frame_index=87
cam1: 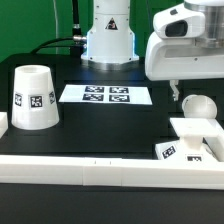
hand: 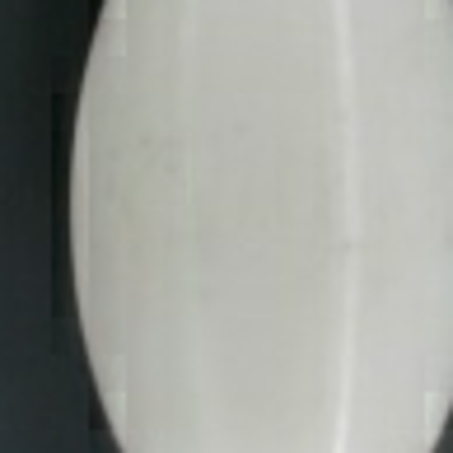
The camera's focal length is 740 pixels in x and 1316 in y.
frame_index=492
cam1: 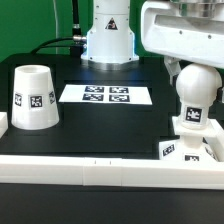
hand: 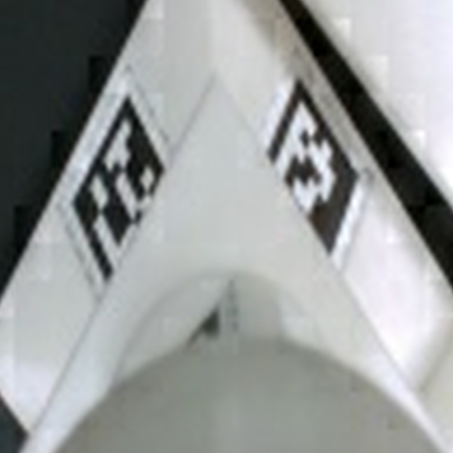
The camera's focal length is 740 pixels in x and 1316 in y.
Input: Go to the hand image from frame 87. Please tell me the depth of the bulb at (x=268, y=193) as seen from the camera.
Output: Its depth is about 8.8 cm.
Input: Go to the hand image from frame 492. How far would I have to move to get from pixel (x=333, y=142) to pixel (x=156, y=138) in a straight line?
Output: About 3.9 cm apart.
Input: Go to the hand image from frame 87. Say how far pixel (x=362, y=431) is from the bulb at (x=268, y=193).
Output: Estimated: 2.1 cm.
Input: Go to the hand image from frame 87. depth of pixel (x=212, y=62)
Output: 8.8 cm, roughly.
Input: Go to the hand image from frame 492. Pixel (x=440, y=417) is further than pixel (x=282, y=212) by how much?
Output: Looks like 4.8 cm.
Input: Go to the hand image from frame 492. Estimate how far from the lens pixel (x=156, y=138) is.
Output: I'd estimate 15.8 cm.
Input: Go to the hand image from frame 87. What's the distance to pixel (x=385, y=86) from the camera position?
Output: Around 8.9 cm.
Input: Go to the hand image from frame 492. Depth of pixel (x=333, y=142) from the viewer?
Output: Roughly 16.2 cm from the viewpoint.
